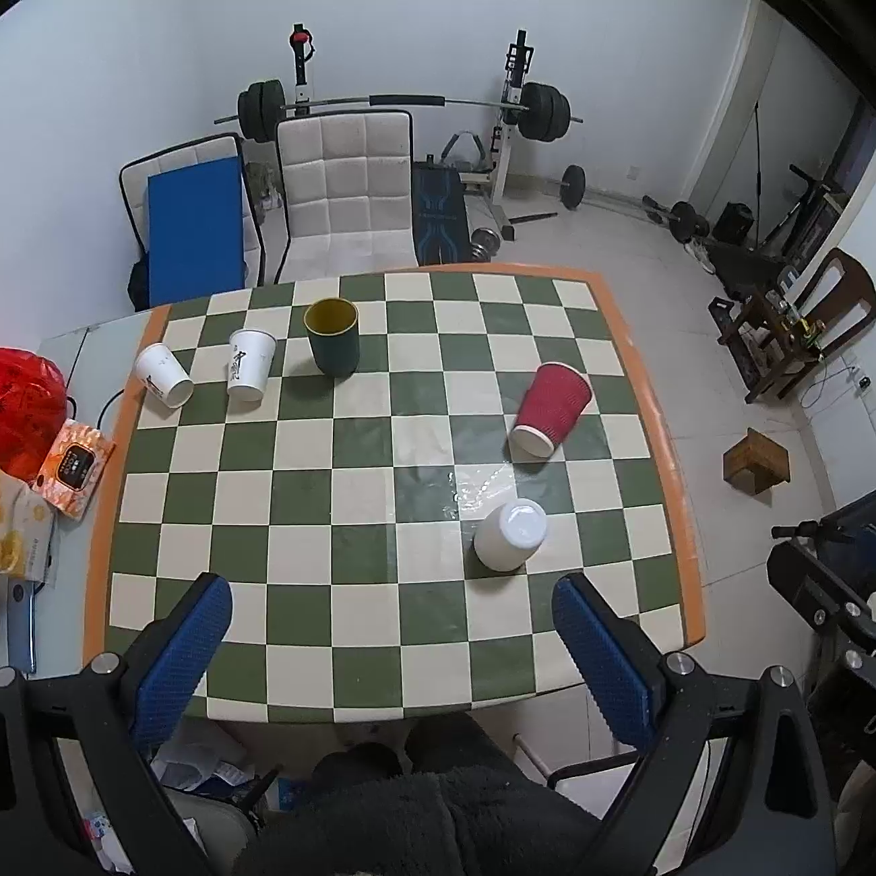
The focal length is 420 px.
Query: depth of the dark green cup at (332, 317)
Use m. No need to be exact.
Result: Somewhere near 0.54 m.
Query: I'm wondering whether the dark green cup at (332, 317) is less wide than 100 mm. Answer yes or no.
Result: Yes
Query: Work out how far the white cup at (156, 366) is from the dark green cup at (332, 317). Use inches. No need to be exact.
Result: The distance is about 11 in.
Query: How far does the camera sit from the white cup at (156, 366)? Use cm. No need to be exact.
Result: Somewhere near 53 cm.
